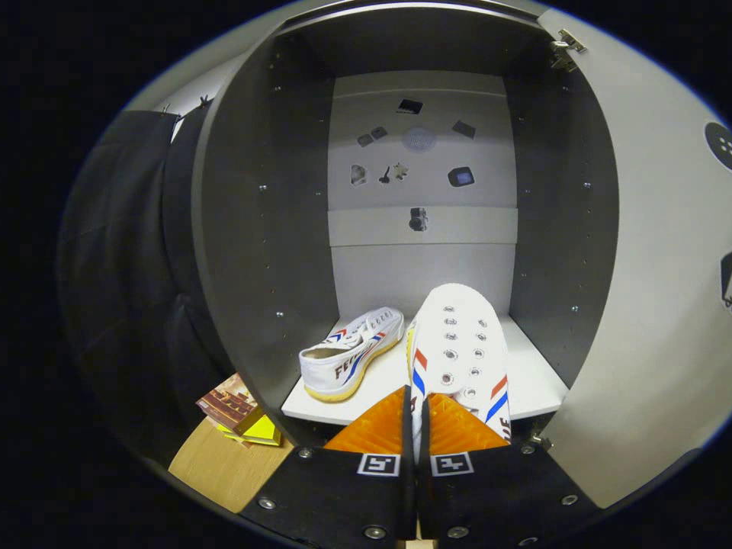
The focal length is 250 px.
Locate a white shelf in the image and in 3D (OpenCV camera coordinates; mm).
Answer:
(532, 381), at (199, 154, 231)

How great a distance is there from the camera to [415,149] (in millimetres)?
394

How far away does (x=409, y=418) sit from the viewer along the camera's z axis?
100 millimetres

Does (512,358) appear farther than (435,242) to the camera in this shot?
No

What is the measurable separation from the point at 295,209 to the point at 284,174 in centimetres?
6.0

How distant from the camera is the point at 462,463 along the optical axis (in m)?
0.055

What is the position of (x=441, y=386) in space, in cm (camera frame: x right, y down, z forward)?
(4.1, 7.6, 12.8)

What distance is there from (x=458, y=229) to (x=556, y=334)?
10.16 inches

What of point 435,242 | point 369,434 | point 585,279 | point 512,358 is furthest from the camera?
point 435,242

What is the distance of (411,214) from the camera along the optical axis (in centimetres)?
42.1

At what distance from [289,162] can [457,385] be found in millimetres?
340

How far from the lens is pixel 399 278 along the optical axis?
45.5 centimetres

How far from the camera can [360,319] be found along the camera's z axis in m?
0.377

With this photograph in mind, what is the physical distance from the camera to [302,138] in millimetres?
319

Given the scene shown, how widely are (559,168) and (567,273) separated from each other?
0.524 feet

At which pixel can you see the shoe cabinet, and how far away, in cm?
(258,228), 24.7 cm

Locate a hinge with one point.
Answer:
(563,46)

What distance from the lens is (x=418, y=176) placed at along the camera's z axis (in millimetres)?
404

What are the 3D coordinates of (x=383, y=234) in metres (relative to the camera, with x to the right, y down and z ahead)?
(0.029, -0.082, 0.439)

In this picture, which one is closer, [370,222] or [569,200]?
[569,200]
